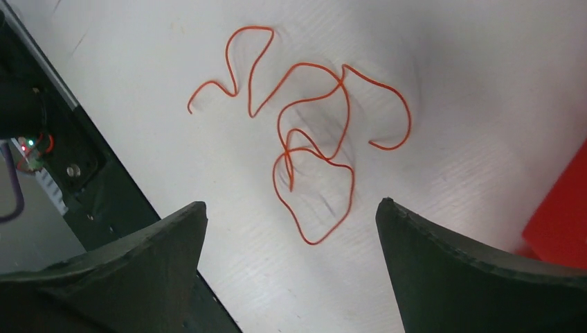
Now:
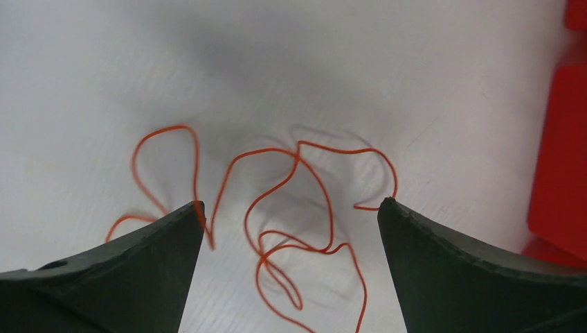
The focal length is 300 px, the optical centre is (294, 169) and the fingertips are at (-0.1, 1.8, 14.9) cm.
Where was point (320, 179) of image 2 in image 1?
[350, 108]
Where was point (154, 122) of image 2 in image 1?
[252, 18]
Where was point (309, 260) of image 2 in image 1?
[319, 170]
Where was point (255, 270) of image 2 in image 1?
[277, 158]
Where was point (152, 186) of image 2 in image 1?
[233, 66]
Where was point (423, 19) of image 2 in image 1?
out of view
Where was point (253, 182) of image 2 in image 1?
[299, 87]
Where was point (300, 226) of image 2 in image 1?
[322, 138]
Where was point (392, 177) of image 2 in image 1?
[406, 129]
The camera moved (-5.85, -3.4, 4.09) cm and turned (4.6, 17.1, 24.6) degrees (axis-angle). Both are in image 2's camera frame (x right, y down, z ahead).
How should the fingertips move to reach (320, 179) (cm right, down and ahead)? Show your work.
Match in image 1: (350, 108)
Lens distortion: small
With the camera's turn undone = (350, 108) rotated by (-4.6, -17.1, -24.6) degrees = (237, 134)
Parallax in x = 237 - 320 = -83 px
Pixels from centre = 237 - 294 = -57 px
Depth = (focal length * move right - pixels from centre * move ahead) / parallax = (300 * (-5.85) - (-57) * 4.09) / (-83) = (-1755 - (-233.13)) / (-83) = -1521.87 / (-83) = 18.3 cm
Right of the camera = (x - centre x) * depth / focal length = (320 - 294) * 18.3 / 300 = 1.6 cm
Down from the camera = (y - centre y) * depth / focal length = (179 - 169) * 18.3 / 300 = 0.6 cm
Offset = (right, down, depth) - fingertips = (1.6, 0.6, 18.3) - (-0.1, 1.8, 14.9) = (1.7, -1.2, 3.4) cm
Would the fingertips close on that exact spot? no
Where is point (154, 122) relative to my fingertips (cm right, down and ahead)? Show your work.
Match in image 1: (252, 18)
Lens distortion: small
With the camera's turn undone = (252, 18) rotated by (-4.6, -17.1, -24.6) degrees = (98, 84)
Parallax in x = 98 - 154 = -56 px
Pixels from centre = 98 - 294 = -196 px
Depth = (focal length * move right - pixels from centre * move ahead) / parallax = (300 * (-5.85) - (-196) * 4.09) / (-56) = (-1755 - (-801.64)) / (-56) = -953.36 / (-56) = 17.0 cm
Right of the camera = (x - centre x) * depth / focal length = (154 - 294) * 17.0 / 300 = -7.9 cm
Down from the camera = (y - centre y) * depth / focal length = (122 - 169) * 17.0 / 300 = -2.7 cm
Offset = (right, down, depth) - fingertips = (-7.9, -2.7, 17.0) - (-0.1, 1.8, 14.9) = (-7.8, -4.5, 2.1) cm
Would the fingertips close on that exact spot? no
